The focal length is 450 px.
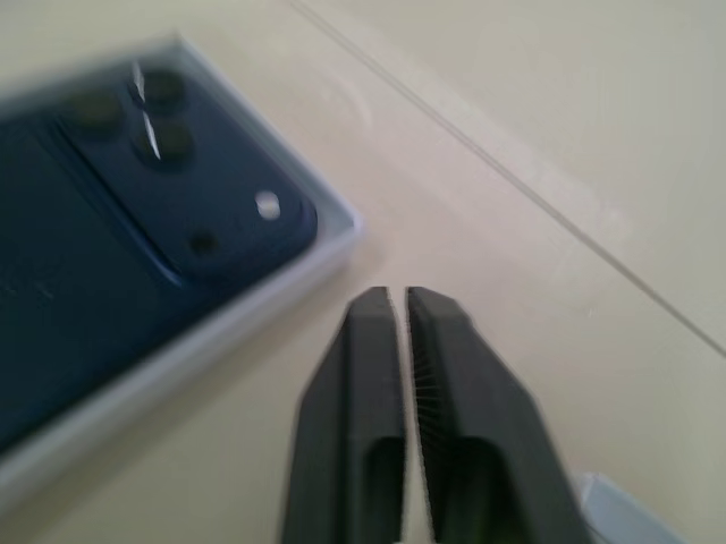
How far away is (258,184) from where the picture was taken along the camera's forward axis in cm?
14.0

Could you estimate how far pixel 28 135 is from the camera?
0.443 feet

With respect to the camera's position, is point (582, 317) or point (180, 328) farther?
point (582, 317)

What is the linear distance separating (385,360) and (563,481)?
2.9cm

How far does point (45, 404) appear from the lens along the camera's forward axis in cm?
10.0

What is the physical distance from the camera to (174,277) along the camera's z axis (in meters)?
0.12

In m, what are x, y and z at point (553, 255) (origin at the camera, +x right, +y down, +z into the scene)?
(0.079, -0.006, 0.180)

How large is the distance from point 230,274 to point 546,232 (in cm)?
13.0

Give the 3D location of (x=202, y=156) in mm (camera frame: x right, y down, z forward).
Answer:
(-49, -36, 141)

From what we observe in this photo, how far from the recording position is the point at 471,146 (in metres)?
0.20

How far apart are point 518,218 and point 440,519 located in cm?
14.5

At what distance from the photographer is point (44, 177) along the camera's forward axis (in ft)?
0.42

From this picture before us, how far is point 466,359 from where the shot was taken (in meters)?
0.07

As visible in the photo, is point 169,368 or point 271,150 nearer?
point 169,368

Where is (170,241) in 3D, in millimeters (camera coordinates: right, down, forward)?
(-52, -8, 124)

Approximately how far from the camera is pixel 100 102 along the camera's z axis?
14.3 centimetres

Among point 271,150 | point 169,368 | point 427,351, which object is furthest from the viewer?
point 271,150

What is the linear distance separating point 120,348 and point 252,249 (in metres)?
0.04

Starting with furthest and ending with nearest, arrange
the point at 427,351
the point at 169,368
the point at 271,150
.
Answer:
the point at 271,150, the point at 169,368, the point at 427,351

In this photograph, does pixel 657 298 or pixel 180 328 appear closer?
pixel 180 328

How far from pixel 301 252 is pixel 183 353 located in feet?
0.15

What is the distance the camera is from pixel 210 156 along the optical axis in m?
0.14
